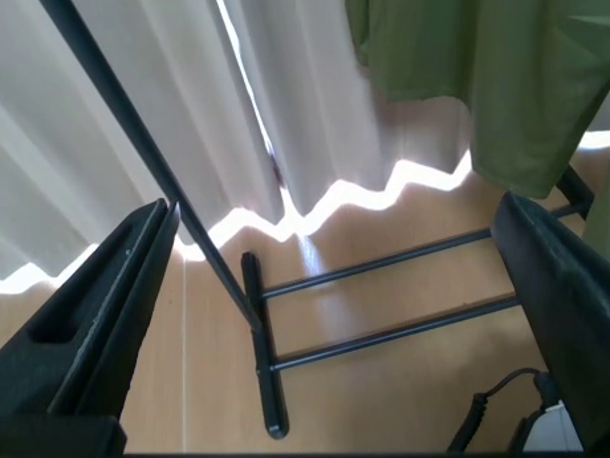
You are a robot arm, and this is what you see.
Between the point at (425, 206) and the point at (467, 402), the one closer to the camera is the point at (467, 402).
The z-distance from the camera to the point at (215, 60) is 64 cm.
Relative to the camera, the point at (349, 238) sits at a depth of 88 cm.
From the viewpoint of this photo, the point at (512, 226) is 19 cm away.
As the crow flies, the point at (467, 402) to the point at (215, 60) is 67 cm.
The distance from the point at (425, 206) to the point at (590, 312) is 79 cm.
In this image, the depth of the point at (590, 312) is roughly 14 cm.
